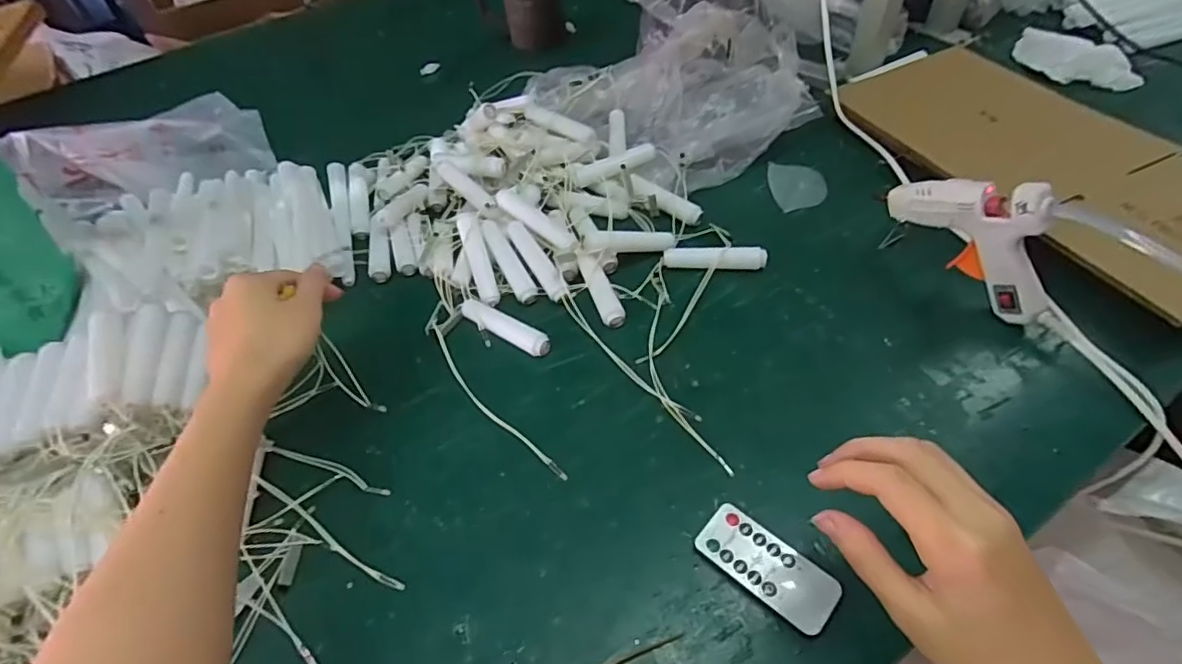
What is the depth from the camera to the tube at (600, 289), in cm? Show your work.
Edge pixels: (580, 249), (617, 327)
True size parallel to the image plane ≈ 7.5 cm
Apparent size = √((617 - 580)² + (327 - 249)²) = 86 px
Focal length ≈ 580 px
Distance from the camera = focal length × true size / apparent size = 580 × 7.5 / 86 = 50.6 cm
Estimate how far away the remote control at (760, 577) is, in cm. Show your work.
Edge pixels: (708, 522), (831, 615)
True size parallel to the image plane ≈ 9.5 cm
Apparent size = √((831 - 708)² + (615 - 522)²) = 154 px
Distance from the camera = focal length × true size / apparent size = 580 × 9.5 / 154 = 35.8 cm
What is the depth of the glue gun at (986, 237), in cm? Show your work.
Edge pixels: (886, 202), (1055, 202)
True size parallel to the image plane ≈ 13.3 cm
Apparent size = 1055 - 886 = 169 px
Distance from the camera = focal length × true size / apparent size = 580 × 13.3 / 169 = 45.6 cm
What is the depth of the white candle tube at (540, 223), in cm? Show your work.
Edge pixels: (498, 191), (571, 248)
True size parallel to the image plane ≈ 8.7 cm
Apparent size = √((571 - 498)² + (248 - 191)²) = 93 px
Distance from the camera = focal length × true size / apparent size = 580 × 8.7 / 93 = 54.3 cm
